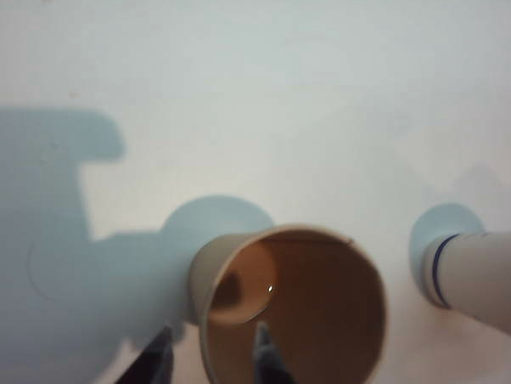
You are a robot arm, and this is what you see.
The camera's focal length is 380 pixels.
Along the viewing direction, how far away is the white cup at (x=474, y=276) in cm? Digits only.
23.0
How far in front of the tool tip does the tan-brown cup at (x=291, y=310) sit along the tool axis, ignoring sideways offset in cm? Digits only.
8.6
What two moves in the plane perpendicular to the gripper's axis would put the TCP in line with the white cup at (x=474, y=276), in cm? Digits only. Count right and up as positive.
[14.0, -7.8]
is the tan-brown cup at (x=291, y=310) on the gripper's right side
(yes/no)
yes
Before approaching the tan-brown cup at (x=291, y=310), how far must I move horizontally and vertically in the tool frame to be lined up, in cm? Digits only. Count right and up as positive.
[3.0, -7.9]
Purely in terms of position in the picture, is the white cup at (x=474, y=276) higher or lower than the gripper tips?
higher
